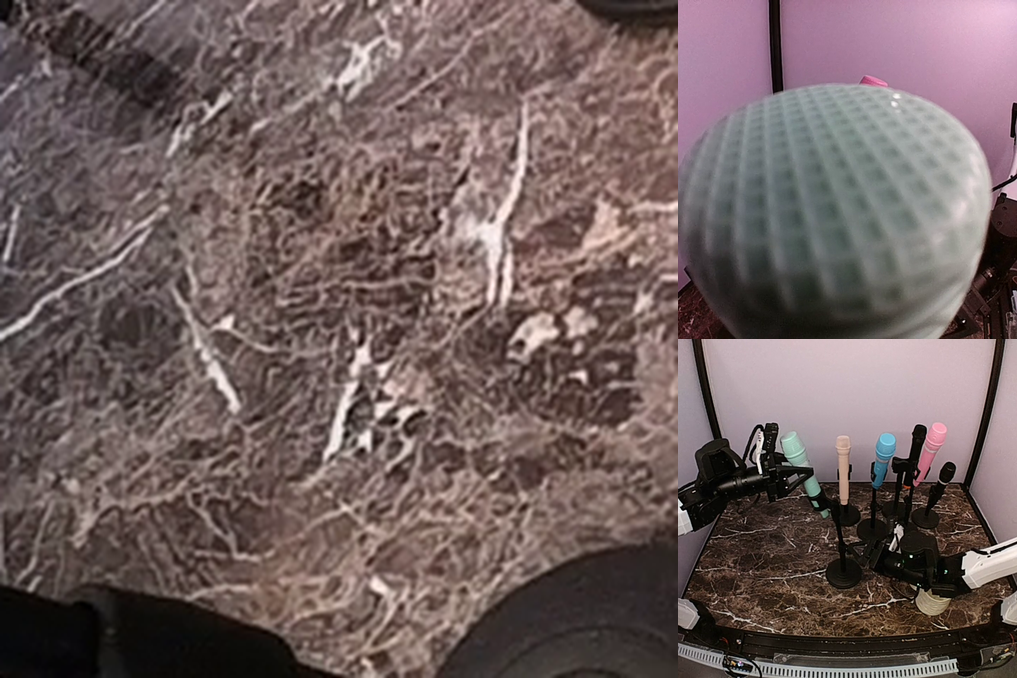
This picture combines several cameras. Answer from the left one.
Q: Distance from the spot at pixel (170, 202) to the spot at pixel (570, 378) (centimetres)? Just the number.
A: 24.3
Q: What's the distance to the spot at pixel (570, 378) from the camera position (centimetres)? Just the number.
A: 29.1
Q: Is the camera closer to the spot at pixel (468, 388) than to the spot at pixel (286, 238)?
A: yes
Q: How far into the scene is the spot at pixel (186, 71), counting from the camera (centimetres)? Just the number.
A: 52.1
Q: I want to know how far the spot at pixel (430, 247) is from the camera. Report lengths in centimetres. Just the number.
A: 35.0
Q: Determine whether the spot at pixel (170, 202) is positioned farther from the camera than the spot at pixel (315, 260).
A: yes
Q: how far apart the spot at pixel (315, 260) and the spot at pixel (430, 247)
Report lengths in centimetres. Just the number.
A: 5.4
